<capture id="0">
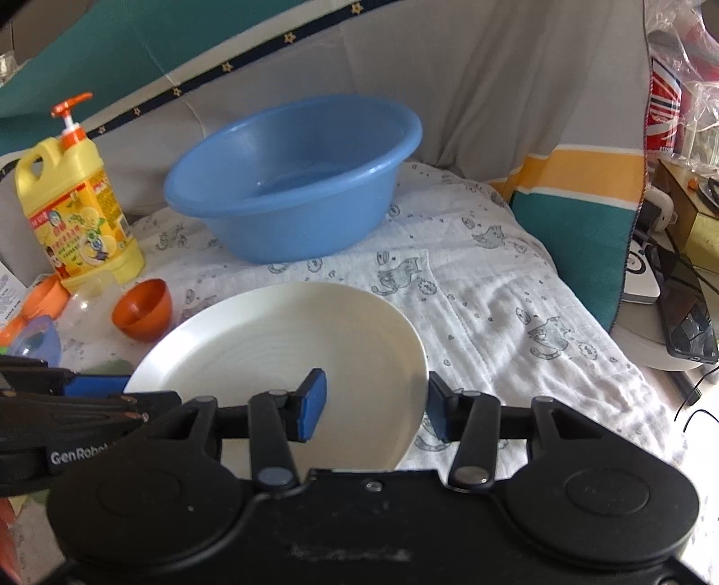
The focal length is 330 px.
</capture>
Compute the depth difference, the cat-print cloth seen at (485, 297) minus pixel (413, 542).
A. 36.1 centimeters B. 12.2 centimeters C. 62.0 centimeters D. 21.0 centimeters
D
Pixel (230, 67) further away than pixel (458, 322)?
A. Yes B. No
A
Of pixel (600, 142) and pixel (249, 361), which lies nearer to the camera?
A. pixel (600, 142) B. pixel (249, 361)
B
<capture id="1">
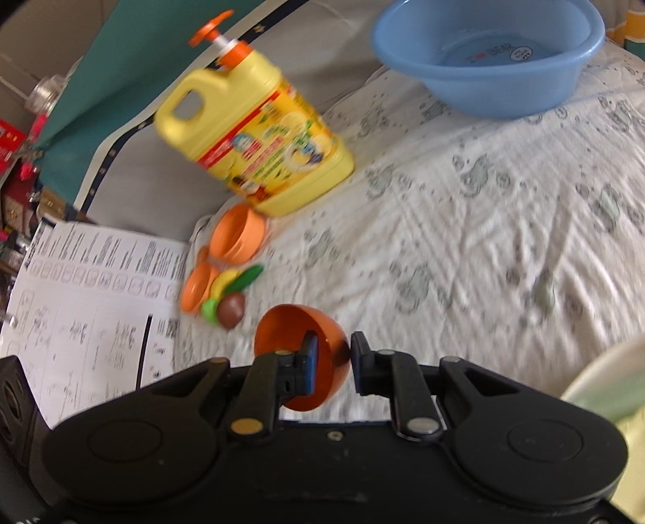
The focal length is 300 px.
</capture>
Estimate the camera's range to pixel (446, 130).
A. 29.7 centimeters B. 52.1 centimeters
A
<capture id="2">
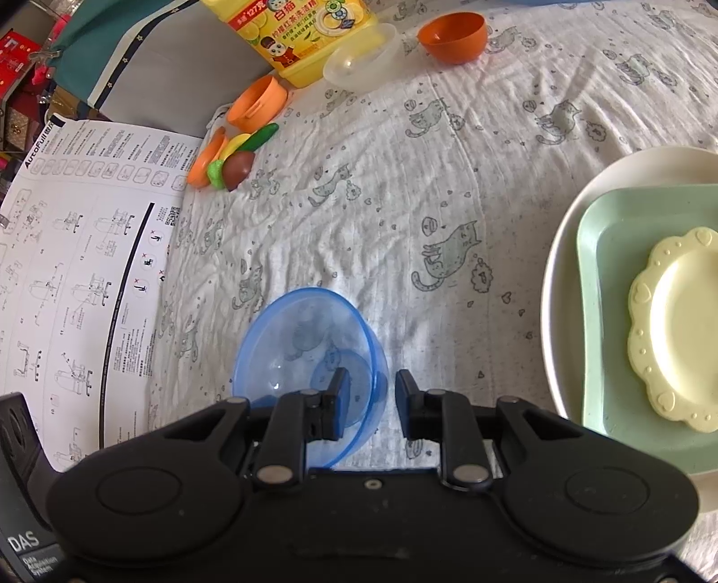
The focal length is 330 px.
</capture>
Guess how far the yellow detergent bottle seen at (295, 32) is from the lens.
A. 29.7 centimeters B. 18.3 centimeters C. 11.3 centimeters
A
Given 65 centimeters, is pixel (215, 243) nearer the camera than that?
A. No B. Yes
B
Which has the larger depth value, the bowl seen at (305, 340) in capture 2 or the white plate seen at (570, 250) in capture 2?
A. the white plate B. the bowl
B
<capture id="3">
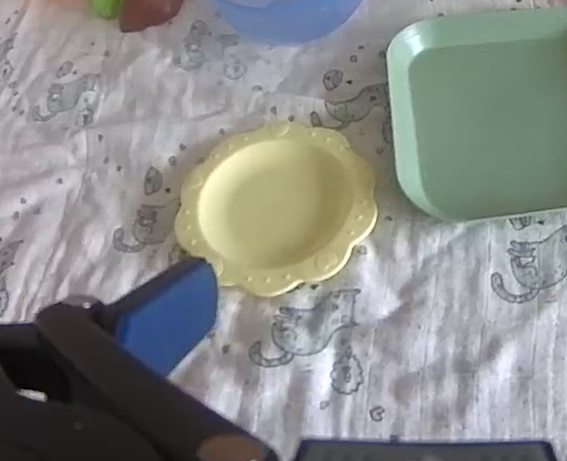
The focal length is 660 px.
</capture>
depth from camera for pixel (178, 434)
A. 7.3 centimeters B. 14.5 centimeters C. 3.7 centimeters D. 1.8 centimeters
A
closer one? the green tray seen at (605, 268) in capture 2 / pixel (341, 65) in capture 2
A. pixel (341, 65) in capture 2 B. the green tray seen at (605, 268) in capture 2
B
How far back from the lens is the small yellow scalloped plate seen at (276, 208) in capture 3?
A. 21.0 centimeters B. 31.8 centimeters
B
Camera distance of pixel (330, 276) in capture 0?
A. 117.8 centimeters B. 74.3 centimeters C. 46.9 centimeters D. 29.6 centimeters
D
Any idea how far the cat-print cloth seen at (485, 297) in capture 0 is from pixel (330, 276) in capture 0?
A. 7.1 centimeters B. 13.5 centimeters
B
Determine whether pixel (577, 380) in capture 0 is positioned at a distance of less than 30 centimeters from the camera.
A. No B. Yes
B
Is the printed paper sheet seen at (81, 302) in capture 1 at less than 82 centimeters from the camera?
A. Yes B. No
A
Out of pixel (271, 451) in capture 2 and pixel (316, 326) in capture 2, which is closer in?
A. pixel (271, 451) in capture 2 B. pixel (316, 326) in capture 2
A
